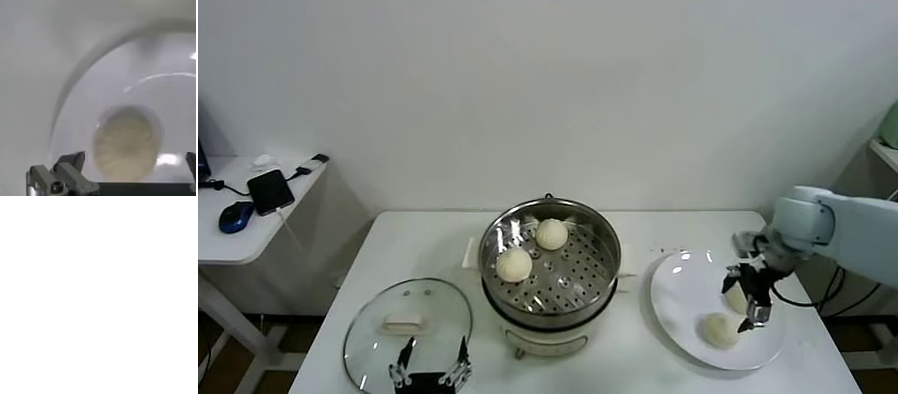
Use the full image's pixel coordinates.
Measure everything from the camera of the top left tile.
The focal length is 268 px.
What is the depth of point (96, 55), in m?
0.352
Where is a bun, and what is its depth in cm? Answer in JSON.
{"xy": [126, 144], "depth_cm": 34.4}
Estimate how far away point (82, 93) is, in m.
0.340
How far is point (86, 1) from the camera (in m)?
0.354
